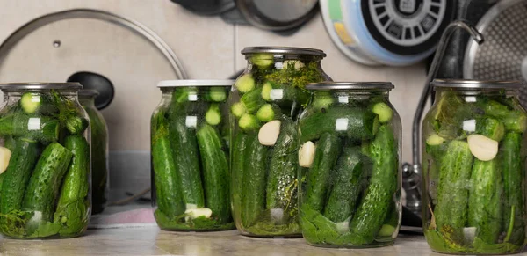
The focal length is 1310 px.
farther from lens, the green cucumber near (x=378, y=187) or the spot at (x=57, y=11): the spot at (x=57, y=11)
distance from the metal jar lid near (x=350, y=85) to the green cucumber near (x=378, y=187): 0.3 ft
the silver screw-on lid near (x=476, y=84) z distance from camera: 4.1 ft
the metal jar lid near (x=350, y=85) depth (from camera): 4.2 ft
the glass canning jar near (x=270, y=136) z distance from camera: 4.5 ft
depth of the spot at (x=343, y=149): 4.2 ft
